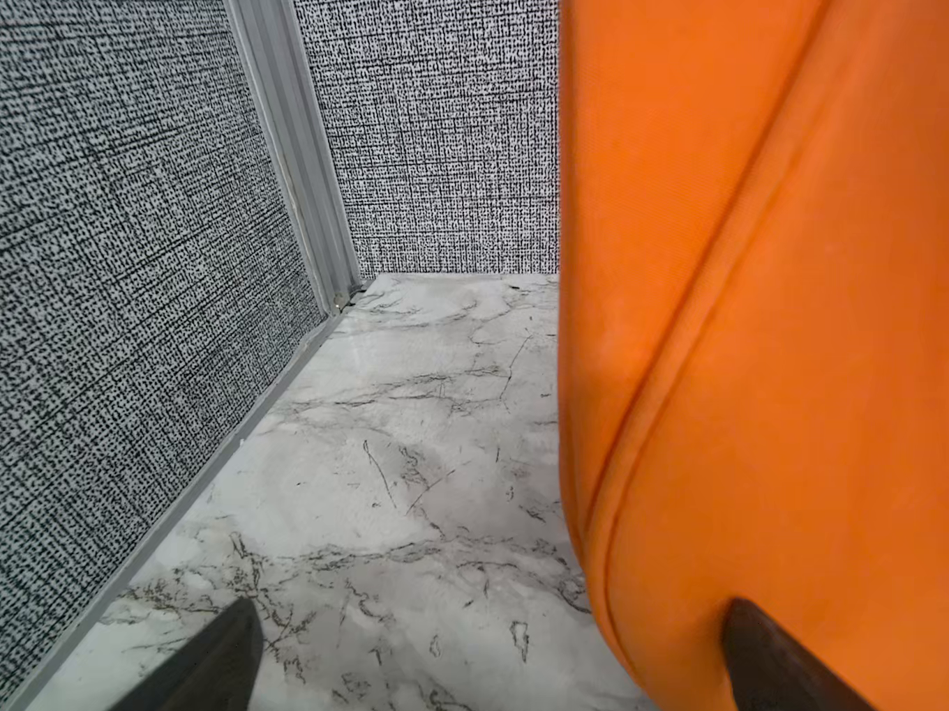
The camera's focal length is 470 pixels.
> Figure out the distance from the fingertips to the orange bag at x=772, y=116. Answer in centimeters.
9.9 cm
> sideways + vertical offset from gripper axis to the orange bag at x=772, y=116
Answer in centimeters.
right by 4.4 cm and up by 8.6 cm
